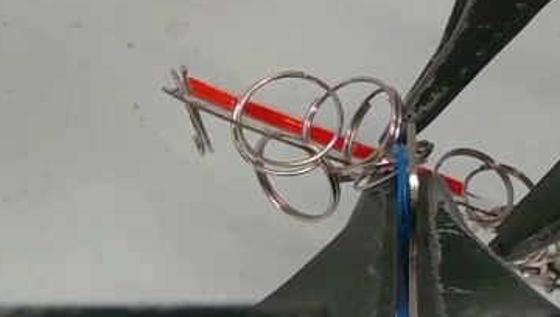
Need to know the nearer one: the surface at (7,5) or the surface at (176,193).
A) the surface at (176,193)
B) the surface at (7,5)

A) the surface at (176,193)

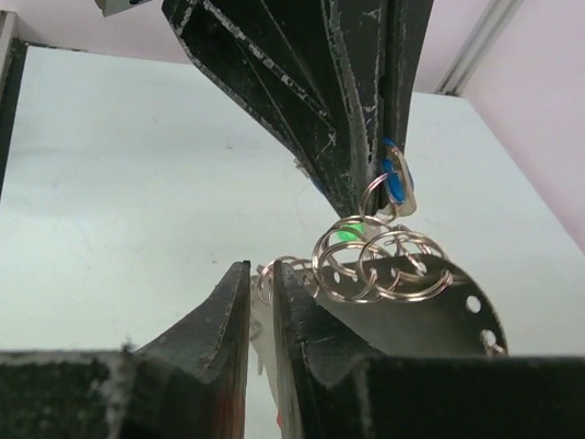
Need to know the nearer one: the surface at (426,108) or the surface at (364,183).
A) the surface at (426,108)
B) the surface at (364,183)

B) the surface at (364,183)

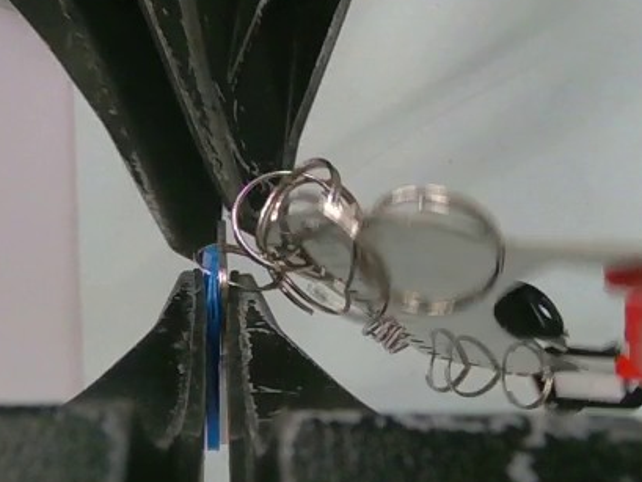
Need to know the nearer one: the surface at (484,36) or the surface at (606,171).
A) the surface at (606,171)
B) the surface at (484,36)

A) the surface at (606,171)

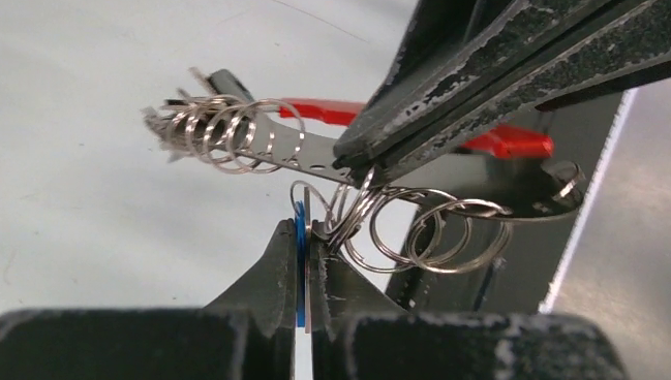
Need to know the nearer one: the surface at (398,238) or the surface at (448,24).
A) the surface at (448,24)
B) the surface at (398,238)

A) the surface at (448,24)

